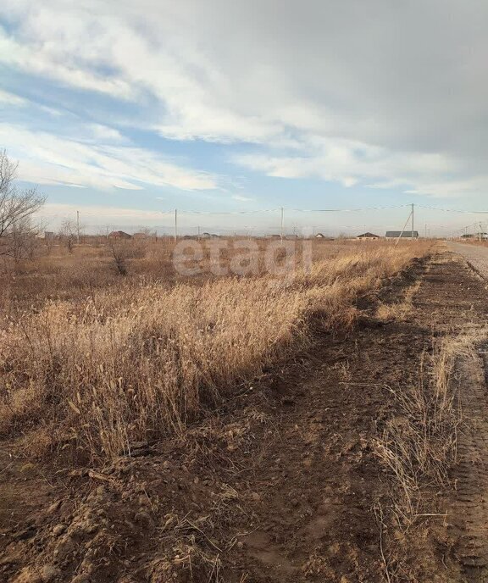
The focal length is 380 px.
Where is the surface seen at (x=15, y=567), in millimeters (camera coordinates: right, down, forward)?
(-1096, 1323, 1801)

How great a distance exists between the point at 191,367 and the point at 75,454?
1235mm

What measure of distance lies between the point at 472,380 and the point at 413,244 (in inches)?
1671

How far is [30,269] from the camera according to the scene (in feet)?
58.8

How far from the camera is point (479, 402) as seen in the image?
11.5 feet

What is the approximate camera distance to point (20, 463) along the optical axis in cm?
277

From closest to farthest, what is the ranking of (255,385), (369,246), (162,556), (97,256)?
(162,556) < (255,385) < (97,256) < (369,246)

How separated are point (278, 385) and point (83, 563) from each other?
2582 millimetres

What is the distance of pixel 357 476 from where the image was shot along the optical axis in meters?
2.52

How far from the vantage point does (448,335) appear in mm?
6016

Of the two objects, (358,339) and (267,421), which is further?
(358,339)

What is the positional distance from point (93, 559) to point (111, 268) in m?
16.6

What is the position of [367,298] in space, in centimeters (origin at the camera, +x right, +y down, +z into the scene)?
(298, 17, 909)

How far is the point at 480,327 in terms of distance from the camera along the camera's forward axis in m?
6.47

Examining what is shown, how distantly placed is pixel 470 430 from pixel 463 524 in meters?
1.17

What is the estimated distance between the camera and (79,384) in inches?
137

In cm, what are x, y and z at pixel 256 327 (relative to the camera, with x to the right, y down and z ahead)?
(16, 47, 487)

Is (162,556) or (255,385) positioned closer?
(162,556)

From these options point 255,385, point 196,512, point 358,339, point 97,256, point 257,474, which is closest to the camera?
point 196,512

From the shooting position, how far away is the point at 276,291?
7.75m

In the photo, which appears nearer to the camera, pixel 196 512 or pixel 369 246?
pixel 196 512

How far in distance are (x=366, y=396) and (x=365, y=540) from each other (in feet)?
6.27

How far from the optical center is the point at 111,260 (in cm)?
2023
